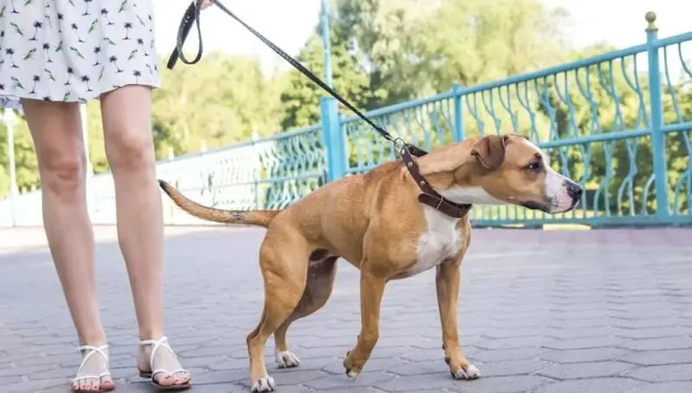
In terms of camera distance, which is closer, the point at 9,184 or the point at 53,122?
the point at 53,122

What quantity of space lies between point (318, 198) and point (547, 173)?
86 cm

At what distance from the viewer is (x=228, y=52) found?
60.4 meters

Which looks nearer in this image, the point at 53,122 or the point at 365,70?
the point at 53,122

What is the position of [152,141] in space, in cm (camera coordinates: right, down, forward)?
(-76, -22, 346)

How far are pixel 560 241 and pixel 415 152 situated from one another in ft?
21.4

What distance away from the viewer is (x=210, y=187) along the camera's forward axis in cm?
2342

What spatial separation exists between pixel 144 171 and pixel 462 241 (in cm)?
125

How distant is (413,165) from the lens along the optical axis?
10.1 feet

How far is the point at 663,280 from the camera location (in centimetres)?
573

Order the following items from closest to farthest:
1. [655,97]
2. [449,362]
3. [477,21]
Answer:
1. [449,362]
2. [655,97]
3. [477,21]

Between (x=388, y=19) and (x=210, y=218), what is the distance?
1797 inches

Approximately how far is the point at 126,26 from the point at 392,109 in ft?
36.1

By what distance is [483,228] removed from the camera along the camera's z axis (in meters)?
12.9

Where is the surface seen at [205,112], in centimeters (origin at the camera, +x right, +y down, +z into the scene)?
(-896, -532, 5619)

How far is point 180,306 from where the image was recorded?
20.3 ft

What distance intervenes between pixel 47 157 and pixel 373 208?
132 centimetres

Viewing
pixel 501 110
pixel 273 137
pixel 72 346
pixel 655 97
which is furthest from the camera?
pixel 273 137

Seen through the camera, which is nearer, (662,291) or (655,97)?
(662,291)

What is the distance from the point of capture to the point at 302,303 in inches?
139

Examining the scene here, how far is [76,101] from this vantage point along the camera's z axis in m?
3.38

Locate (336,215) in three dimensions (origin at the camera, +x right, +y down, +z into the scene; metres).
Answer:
(-0.04, 0.07, 3.22)

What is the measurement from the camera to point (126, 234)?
341 cm
